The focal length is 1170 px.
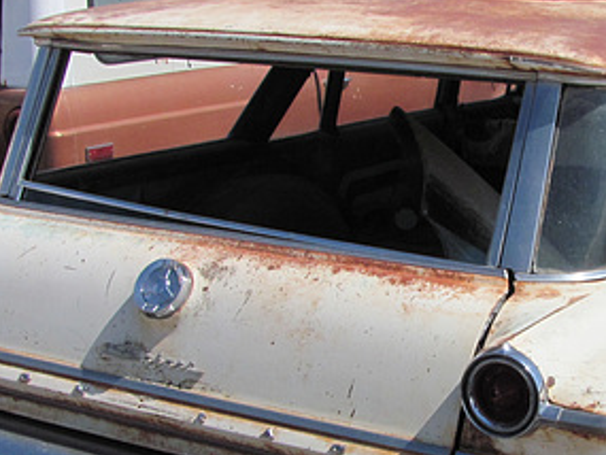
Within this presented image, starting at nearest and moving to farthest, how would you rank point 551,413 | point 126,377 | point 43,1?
point 551,413
point 126,377
point 43,1

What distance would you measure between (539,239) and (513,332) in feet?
0.95

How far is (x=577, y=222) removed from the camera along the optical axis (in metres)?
2.47

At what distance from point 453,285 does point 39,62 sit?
4.85 feet

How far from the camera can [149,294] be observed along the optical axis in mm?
2639

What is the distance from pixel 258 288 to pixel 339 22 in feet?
2.30

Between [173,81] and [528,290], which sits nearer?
[528,290]

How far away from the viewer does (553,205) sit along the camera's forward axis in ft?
8.11

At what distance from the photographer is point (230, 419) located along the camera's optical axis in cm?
251

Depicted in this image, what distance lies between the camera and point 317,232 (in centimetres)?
299

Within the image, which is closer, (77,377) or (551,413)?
(551,413)

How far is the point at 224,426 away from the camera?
2.51 meters

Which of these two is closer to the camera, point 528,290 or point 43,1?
point 528,290

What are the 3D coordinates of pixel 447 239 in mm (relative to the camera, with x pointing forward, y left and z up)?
(2932, -365, -29)

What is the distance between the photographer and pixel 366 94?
3523mm

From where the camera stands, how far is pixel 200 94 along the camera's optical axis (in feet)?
18.7

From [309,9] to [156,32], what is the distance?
388 mm

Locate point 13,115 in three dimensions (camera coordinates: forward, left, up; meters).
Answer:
(5.12, 1.21, 0.46)

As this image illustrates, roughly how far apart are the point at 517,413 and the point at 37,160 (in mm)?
1680

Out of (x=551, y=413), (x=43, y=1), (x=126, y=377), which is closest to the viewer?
(x=551, y=413)

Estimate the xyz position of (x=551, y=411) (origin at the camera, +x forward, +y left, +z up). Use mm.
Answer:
(2097, -456, -338)

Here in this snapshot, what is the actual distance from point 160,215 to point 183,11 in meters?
0.57

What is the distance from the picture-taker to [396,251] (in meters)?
2.60
